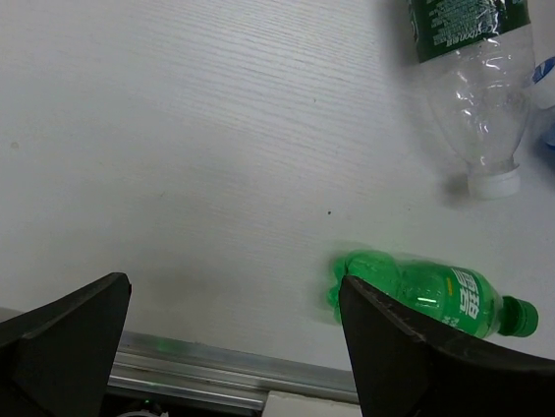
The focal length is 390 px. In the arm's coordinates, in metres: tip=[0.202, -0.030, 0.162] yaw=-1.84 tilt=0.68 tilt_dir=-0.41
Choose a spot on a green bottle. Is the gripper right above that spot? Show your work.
Green bottle: pixel (455, 295)
Spot straight below the gripper: (218, 219)
Offset right in the picture ≈ 0.161 m
Offset up in the picture ≈ -0.047 m
Picture right, in the arm's axes = (cos(yaw), sin(yaw)) = (cos(-1.84), sin(-1.84)) = (-0.266, -0.964)
Picture up, in the arm's axes = (-sin(yaw), cos(yaw)) = (0.964, -0.266)
Move = offset right × picture right + offset up × picture up = 0.161 × (-0.266, -0.964) + (-0.047) × (0.964, -0.266) = (-0.088, -0.143) m
Target = tip + move = (0.202, -0.030) + (-0.088, -0.143) = (0.114, -0.173) m
Distance to move = √((-0.088)² + (-0.143)²) = 0.168 m
Lined up (within 0.02 m)? 0.168 ≥ 0.02, so no
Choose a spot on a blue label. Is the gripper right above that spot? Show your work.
Blue label: pixel (546, 66)
Spot straight below the gripper: (218, 219)
Offset right in the picture ≈ 0.221 m
Offset up in the picture ≈ 0.108 m
Picture right, in the arm's axes = (cos(yaw), sin(yaw)) = (cos(-1.84), sin(-1.84)) = (-0.266, -0.964)
Picture up, in the arm's axes = (-sin(yaw), cos(yaw)) = (0.964, -0.266)
Move = offset right × picture right + offset up × picture up = 0.221 × (-0.266, -0.964) + 0.108 × (0.964, -0.266) = (0.045, -0.242) m
Target = tip + move = (0.202, -0.030) + (0.045, -0.242) = (0.247, -0.272) m
Distance to move = √(0.045² + (-0.242)²) = 0.246 m
Lined up (within 0.02 m)? 0.246 ≥ 0.02, so no
